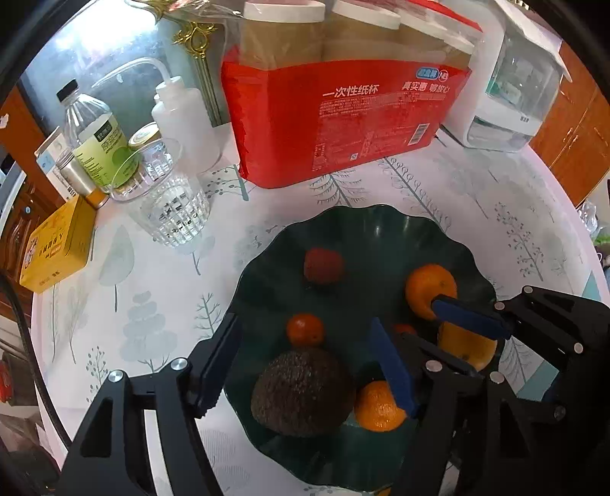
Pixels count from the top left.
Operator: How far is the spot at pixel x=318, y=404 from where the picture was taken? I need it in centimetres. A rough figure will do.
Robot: 11
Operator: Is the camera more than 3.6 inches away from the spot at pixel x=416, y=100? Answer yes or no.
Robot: Yes
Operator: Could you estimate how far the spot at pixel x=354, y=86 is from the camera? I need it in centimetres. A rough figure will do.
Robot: 15
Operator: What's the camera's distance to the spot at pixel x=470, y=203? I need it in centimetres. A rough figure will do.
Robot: 24
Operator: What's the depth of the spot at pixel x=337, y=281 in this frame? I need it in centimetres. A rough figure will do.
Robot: 20
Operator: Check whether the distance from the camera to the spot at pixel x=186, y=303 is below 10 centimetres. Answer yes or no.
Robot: No
